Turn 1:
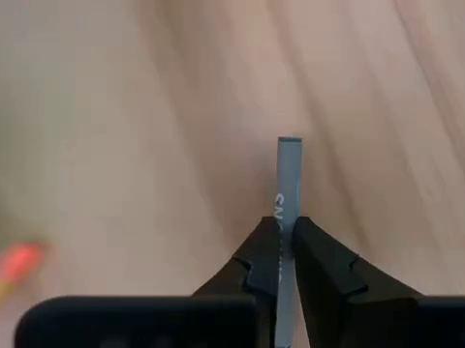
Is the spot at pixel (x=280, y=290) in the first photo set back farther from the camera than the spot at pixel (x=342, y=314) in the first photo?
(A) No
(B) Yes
B
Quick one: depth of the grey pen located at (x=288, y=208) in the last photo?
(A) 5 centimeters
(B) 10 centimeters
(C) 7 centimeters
B
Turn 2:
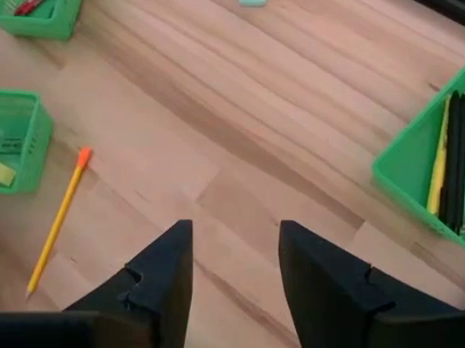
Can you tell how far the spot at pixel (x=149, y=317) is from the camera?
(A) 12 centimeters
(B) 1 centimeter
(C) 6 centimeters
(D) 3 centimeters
C
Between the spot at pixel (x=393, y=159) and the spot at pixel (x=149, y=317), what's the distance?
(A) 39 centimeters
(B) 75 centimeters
A
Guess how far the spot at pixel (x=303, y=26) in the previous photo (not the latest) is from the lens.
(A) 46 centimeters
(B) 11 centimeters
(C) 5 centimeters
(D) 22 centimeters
B
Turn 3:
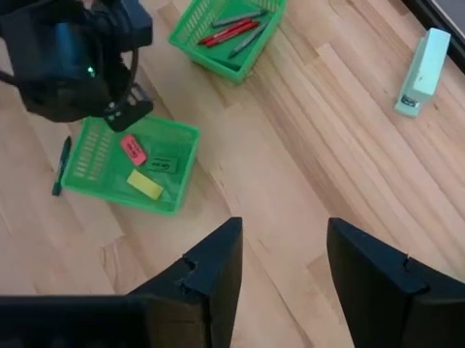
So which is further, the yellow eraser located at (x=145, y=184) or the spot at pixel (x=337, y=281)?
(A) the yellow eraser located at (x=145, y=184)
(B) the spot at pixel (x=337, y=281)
A
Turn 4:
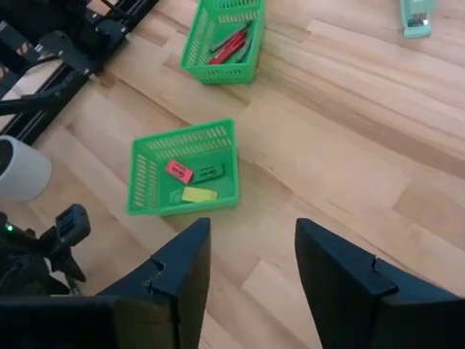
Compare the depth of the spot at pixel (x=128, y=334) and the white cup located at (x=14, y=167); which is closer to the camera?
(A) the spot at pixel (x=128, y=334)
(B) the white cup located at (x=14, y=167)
A
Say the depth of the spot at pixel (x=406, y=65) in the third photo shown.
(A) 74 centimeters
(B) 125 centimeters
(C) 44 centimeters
C
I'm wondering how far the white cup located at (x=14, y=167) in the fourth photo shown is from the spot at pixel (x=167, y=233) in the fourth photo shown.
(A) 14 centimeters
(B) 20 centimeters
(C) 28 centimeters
C
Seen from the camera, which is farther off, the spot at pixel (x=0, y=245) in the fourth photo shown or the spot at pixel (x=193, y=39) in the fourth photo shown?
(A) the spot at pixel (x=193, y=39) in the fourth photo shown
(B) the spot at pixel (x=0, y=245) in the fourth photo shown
A
